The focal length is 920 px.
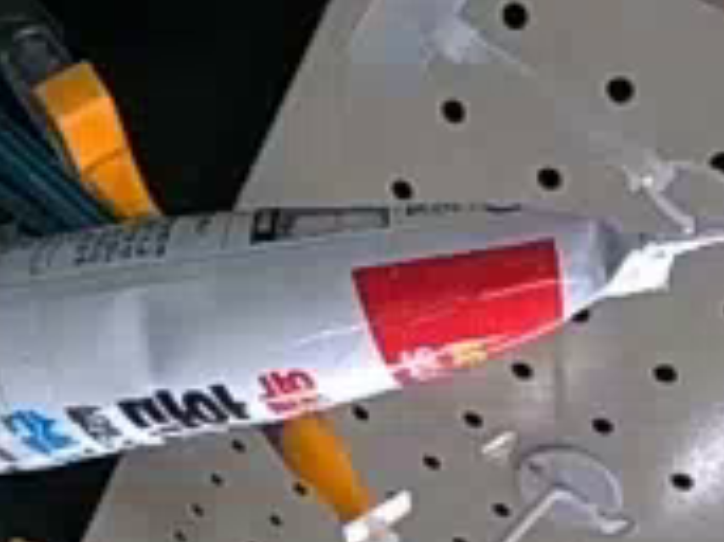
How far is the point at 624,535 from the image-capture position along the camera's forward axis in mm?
307

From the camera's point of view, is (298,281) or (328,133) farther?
(328,133)

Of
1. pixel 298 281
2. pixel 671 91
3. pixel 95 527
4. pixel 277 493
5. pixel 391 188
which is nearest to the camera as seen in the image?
pixel 298 281

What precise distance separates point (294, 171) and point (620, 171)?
99 mm

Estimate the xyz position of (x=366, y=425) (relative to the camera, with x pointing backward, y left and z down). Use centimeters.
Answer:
(-33.2, -0.2, 5.7)

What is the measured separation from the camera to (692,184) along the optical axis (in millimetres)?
230

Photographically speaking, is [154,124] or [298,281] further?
[154,124]

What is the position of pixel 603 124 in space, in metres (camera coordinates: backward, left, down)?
(-0.231, -0.060, -0.036)

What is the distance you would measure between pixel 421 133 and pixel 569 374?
8.8 centimetres

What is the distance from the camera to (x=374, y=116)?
0.259 meters

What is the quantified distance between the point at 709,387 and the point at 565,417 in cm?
4.7

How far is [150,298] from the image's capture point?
0.097 meters

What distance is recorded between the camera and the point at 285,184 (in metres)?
0.287

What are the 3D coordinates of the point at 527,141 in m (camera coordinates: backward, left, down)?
(-0.243, -0.043, -0.034)

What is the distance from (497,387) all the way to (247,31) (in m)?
0.134

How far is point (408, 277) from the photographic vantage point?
0.093 meters

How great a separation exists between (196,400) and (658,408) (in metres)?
0.206

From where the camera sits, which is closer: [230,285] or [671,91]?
[230,285]

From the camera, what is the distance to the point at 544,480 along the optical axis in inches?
12.04

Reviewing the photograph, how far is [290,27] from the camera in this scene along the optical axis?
261 millimetres

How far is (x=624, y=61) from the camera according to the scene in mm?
220

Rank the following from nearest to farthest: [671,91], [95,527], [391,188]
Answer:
[671,91] → [391,188] → [95,527]

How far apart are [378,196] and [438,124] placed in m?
0.032
